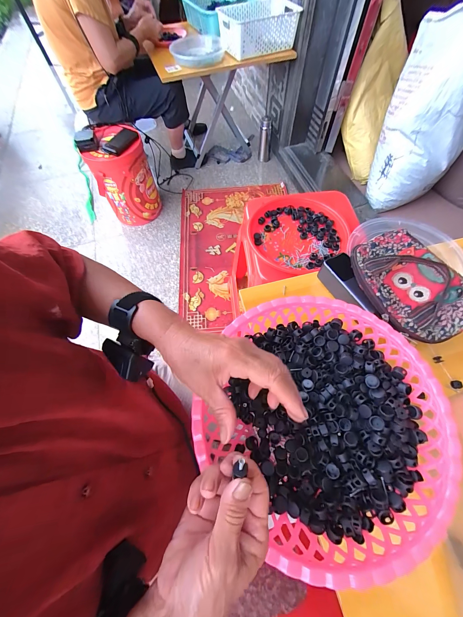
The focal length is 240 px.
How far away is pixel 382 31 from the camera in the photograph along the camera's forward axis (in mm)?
997

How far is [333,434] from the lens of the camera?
0.334 m

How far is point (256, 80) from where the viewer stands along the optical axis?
1449 millimetres

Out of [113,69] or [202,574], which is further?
[113,69]

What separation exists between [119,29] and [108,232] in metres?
0.834

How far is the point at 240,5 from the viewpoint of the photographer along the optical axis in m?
1.023

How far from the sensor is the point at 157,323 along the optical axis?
254 millimetres

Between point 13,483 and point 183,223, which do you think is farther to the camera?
point 183,223

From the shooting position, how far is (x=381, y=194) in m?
1.203

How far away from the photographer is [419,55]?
0.957m

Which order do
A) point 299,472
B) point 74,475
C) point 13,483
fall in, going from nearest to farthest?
point 13,483 → point 74,475 → point 299,472

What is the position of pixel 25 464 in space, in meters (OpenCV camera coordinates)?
(-0.158, 0.119, 0.188)

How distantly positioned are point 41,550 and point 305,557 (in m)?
0.235

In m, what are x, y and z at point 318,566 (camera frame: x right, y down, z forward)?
(0.084, 0.250, 0.237)

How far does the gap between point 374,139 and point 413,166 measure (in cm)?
29.5

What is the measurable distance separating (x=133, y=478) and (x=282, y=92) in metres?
1.731

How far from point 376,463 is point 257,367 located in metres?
0.225

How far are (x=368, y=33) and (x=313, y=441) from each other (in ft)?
5.203

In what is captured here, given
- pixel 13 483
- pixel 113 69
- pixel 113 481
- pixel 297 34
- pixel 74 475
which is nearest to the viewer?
pixel 13 483

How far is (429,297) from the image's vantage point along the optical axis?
40.8 cm

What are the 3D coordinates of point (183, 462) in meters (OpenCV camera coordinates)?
(-0.076, 0.241, 0.382)

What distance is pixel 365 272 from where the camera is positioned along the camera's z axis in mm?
417

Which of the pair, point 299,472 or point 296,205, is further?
point 296,205
